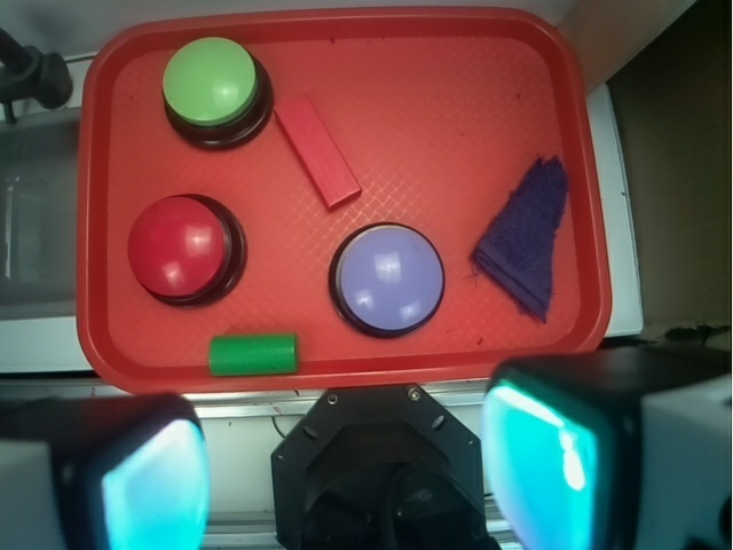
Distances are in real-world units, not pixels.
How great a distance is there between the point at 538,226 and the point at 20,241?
41.5 cm

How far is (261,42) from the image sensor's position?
29.9cm

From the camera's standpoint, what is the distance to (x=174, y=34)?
0.946ft

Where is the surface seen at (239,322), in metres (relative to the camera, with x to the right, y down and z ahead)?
(-0.082, 0.032, 0.287)

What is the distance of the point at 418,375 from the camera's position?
0.275 meters

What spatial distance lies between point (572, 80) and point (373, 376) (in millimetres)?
278

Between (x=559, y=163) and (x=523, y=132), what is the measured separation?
40 mm

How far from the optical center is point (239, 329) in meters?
0.286

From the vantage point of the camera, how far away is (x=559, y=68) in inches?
11.43

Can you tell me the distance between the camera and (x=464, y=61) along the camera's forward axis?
301 mm

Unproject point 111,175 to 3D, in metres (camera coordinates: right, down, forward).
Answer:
(-0.188, -0.083, 0.290)

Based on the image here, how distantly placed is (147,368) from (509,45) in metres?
0.390

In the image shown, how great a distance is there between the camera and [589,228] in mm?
281

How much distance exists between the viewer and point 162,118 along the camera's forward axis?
0.294m

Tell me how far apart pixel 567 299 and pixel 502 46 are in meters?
0.216

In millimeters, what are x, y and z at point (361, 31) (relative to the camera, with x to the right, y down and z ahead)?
(11, -202, 297)

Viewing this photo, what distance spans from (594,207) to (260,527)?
0.349 m

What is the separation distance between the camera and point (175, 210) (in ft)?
0.844
